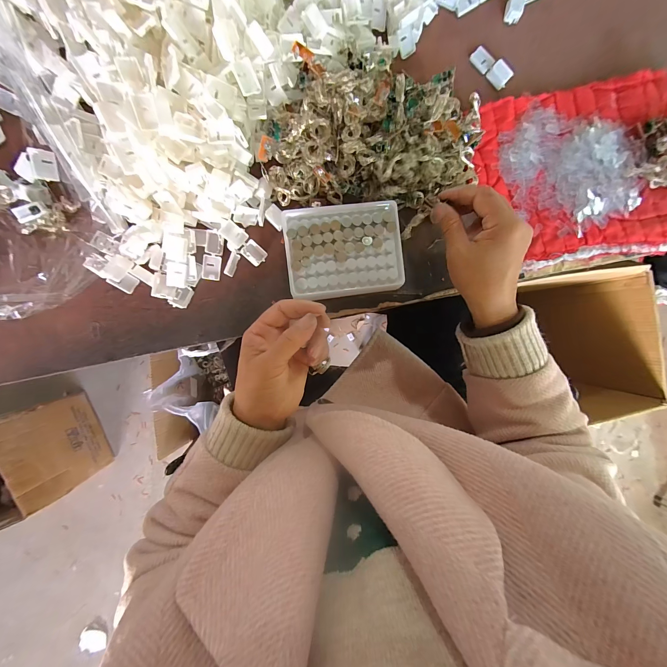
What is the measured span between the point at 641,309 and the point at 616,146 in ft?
1.584

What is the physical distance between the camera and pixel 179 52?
255 millimetres

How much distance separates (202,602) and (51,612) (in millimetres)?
1562

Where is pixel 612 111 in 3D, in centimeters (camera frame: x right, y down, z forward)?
(36.1, -28.8, 36.7)

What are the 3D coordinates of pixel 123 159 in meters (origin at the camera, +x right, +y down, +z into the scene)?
(-0.201, -0.166, 0.272)

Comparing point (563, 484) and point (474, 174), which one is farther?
point (474, 174)

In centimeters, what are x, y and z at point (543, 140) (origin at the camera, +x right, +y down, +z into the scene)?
(26.5, -24.3, 35.8)

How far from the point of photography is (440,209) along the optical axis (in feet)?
0.965

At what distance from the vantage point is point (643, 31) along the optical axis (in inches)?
14.75

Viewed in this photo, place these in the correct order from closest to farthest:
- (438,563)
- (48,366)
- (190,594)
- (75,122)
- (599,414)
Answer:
(438,563)
(190,594)
(75,122)
(48,366)
(599,414)

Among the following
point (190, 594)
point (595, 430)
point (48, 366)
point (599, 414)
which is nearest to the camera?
point (190, 594)

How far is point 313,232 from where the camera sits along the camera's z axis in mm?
311

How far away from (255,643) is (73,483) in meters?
1.039

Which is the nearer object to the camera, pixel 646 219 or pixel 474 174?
pixel 474 174

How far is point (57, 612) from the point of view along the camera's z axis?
3.466ft

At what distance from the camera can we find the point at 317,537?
194mm

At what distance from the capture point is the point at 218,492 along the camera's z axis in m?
0.276

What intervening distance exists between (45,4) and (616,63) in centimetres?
65.7

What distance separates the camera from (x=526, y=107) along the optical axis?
0.357m

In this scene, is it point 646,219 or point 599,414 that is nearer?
point 646,219

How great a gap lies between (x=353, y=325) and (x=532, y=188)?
753 mm

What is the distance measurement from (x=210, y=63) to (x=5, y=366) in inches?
15.34

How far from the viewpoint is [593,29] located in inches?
14.63
